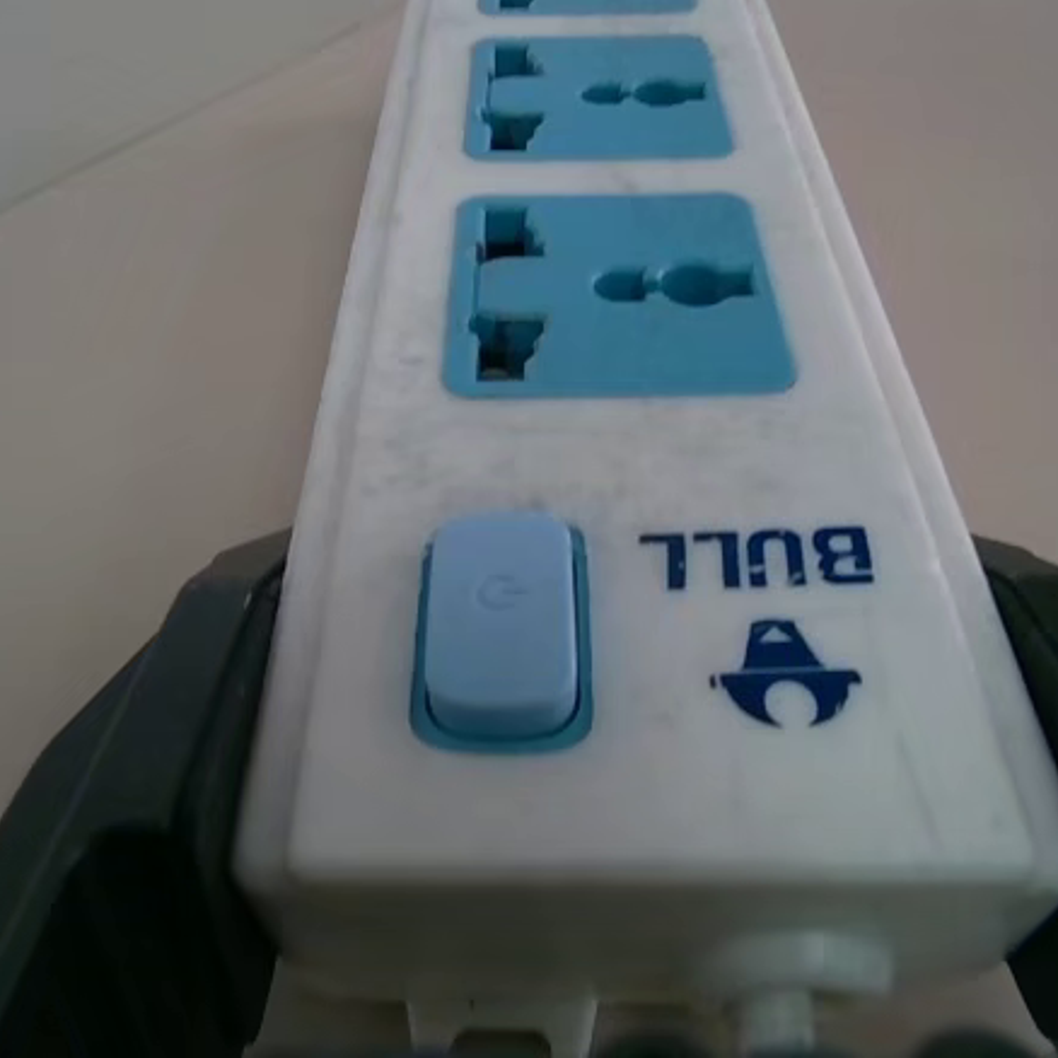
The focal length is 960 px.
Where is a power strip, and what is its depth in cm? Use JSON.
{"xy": [646, 708], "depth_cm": 6.5}
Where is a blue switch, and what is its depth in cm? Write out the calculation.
Pixel: (501, 682)
Opposite edges: (502, 513), (502, 750)
Size in pixels = 750 - 513 = 237 px
Actual size ≈ 1.7 cm
Depth = focal length · actual size / size in pixels = 960 · 1.7 / 237 = 6.9 cm
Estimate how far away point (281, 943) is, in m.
0.066
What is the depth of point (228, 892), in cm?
6.2
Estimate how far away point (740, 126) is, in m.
0.114
